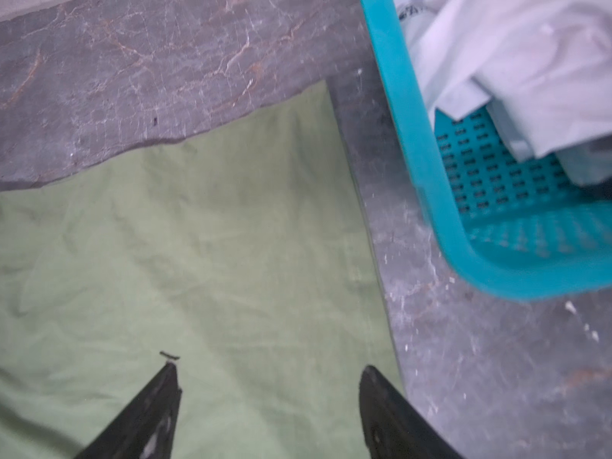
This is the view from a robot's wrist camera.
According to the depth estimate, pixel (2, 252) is 25.9 cm from the camera.
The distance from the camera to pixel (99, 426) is 23.8 cm.
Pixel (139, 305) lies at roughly 24.7 cm from the camera.
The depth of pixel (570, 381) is 23.0 cm.
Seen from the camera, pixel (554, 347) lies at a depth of 23.3 cm.
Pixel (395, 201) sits 24.8 cm from the camera.
